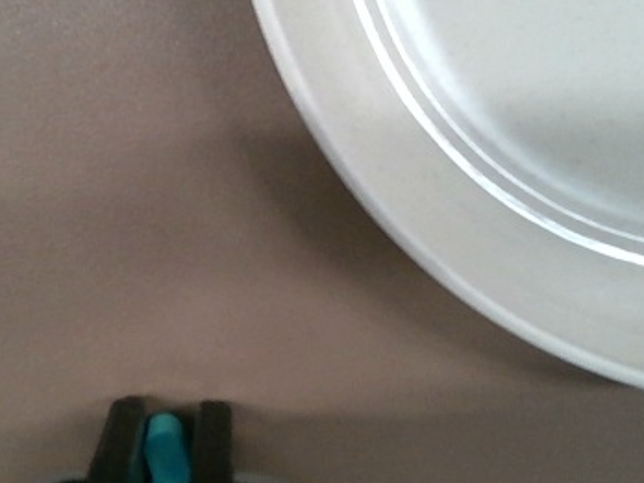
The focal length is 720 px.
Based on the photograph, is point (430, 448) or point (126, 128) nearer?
point (126, 128)

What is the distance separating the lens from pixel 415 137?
131 millimetres

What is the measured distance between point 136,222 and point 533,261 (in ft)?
0.26

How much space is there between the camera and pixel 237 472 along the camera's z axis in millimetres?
163

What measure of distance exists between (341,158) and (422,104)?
2.4cm

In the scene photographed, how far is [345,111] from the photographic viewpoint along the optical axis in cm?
12.1

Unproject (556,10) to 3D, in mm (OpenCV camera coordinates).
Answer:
(43, -43, 137)

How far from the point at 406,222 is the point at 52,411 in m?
0.09

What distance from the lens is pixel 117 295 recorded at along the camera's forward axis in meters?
0.15

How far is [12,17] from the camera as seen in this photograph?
0.440 feet

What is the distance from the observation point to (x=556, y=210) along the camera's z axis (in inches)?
5.66

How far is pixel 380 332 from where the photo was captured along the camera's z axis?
6.16 inches

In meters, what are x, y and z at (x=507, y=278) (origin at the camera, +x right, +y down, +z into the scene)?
(0.032, 0.006, 0.132)

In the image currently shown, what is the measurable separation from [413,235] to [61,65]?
3.03 inches

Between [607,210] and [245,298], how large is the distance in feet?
0.24

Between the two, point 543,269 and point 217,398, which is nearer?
point 543,269

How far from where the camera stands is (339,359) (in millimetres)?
158

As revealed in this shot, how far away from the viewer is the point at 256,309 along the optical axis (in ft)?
0.50

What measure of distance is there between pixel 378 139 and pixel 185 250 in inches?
1.94

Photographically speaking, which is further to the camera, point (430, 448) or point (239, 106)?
point (430, 448)

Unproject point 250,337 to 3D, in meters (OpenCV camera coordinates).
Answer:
(-0.016, 0.021, 0.155)
